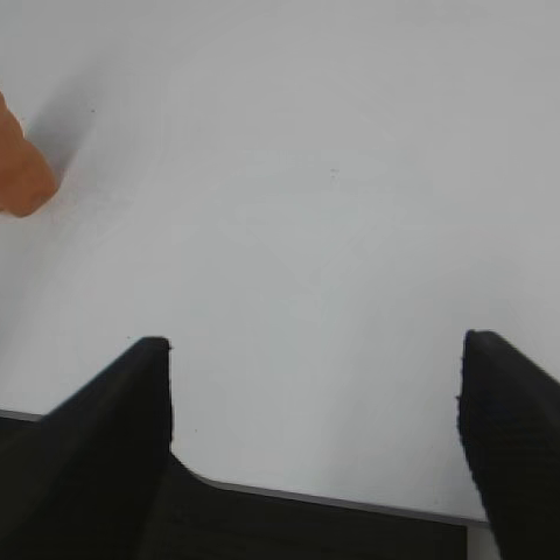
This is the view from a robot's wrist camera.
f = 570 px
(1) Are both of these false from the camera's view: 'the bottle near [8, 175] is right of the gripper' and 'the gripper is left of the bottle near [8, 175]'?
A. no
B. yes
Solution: B.
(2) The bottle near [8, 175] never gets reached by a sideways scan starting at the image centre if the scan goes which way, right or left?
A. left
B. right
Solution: B.
